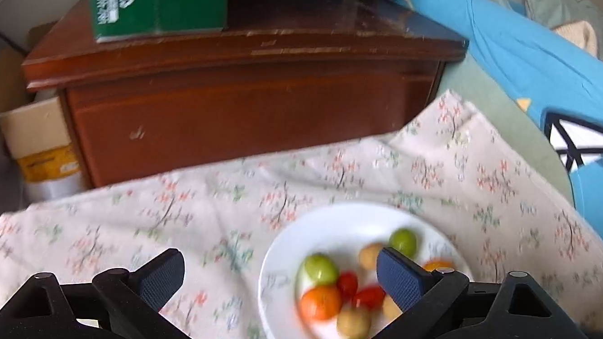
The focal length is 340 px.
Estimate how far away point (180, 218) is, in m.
0.325
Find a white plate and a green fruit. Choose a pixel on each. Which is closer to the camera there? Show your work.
White plate: pixel (339, 229), depth ≈ 32.5 cm
Green fruit: pixel (320, 268), depth ≈ 26.8 cm
Depths: 26.8 < 32.5
Closer: green fruit
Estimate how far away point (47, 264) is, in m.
0.261
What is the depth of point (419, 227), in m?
0.329
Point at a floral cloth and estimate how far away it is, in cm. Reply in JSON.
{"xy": [448, 167], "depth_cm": 41.2}
